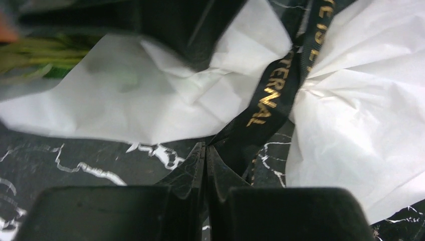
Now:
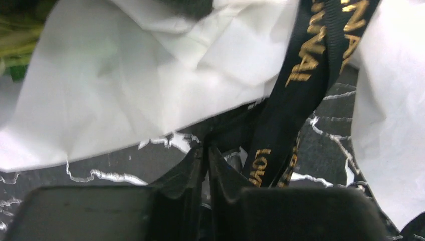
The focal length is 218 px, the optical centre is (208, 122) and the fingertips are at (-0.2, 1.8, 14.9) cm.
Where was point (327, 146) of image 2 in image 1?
[271, 179]
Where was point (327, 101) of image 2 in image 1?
[274, 145]
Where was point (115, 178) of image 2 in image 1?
[98, 173]
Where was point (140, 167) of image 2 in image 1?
[123, 168]
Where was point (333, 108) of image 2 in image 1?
[278, 152]
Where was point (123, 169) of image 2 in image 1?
[108, 167]
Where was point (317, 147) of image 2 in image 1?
[264, 178]
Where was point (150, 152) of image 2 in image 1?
[135, 157]
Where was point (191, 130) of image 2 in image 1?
[172, 146]
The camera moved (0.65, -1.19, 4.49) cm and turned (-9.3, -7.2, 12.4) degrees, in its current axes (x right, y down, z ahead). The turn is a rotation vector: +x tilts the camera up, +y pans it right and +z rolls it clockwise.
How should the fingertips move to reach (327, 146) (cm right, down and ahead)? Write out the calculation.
In image 1: (271, 179)
Lens distortion: small
Corrected for the turn = (271, 179) rotated by (9.3, 7.2, -12.4) degrees = (307, 126)
Disparity in x = 307 - 327 = -20 px
Pixels from centre = 307 - 208 = 99 px
Depth = (focal length × move right - pixels from centre × move ahead) / disparity = (218 × 0.65 - 99 × 4.49) / (-20) = (141.7 - 444.51) / (-20) = -302.81 / (-20) = 15.1 cm
Right of the camera = (x - centre x) × depth / focal length = (327 - 208) × 15.1 / 218 = 8.2 cm
Down from the camera = (y - centre y) × depth / focal length = (146 - 122) × 15.1 / 218 = 1.7 cm
From the fingertips = (right, down, depth) - fingertips = (8.2, 1.7, 15.1) - (-0.2, 1.8, 14.9) = (8.4, -0.1, 0.2) cm
If I closed now, would that point be between the fingertips? no
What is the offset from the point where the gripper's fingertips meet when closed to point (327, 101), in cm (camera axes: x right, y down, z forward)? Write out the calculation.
In image 1: (274, 145)
Lens distortion: small
Corrected for the turn = (274, 145) rotated by (9.3, 7.2, -12.4) degrees = (305, 91)
Disparity in x = 305 - 327 = -22 px
Pixels from centre = 305 - 208 = 97 px
Depth = (focal length × move right - pixels from centre × move ahead) / disparity = (218 × 0.65 - 97 × 4.49) / (-22) = (141.7 - 435.53) / (-22) = -293.83 / (-22) = 13.4 cm
Right of the camera = (x - centre x) × depth / focal length = (327 - 208) × 13.4 / 218 = 7.3 cm
Down from the camera = (y - centre y) × depth / focal length = (101 - 122) × 13.4 / 218 = -1.3 cm
From the fingertips = (right, down, depth) - fingertips = (7.3, -1.3, 13.4) - (-0.2, 1.8, 14.9) = (7.5, -3.1, -1.5) cm
If I closed now, would that point be between the fingertips? no
